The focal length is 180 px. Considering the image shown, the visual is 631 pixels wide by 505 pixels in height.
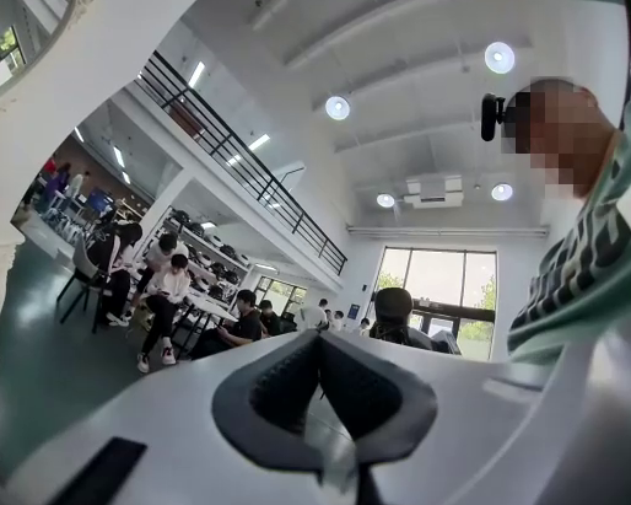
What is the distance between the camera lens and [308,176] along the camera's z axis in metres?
5.337

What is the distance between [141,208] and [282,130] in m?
5.949

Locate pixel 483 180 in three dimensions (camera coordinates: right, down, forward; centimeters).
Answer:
(474.4, -196.8, 396.2)

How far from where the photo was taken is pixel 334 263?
251.93 inches

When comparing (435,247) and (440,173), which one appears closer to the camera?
(440,173)

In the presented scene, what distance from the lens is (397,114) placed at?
12.401ft

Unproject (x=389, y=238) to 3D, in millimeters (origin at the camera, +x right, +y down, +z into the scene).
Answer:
(2597, -455, 6229)

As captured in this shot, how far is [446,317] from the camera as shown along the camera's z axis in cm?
439.7

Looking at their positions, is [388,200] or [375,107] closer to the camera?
[375,107]

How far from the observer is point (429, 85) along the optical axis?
2844 mm

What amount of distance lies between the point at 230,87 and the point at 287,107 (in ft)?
6.446

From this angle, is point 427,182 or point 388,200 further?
point 388,200

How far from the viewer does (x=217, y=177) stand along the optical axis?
3.034 meters

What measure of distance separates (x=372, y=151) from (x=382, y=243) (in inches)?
122.64

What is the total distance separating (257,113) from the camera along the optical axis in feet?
15.265

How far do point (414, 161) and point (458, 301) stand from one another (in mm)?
4180

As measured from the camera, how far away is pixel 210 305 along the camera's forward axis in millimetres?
2234

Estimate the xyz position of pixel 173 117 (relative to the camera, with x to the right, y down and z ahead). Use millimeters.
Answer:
(-2700, -2525, 2477)

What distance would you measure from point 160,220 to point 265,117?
4309 millimetres

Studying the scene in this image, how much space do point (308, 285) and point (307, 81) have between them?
6.548 m

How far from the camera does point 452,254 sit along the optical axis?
5.036 m
